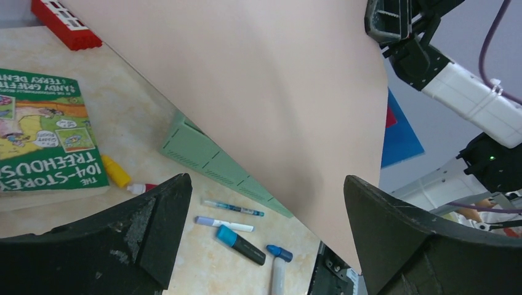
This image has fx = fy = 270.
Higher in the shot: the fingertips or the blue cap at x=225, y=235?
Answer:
The fingertips.
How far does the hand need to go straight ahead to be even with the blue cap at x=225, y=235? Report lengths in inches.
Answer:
3.9 in.
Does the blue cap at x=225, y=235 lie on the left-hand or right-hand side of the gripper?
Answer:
Left.
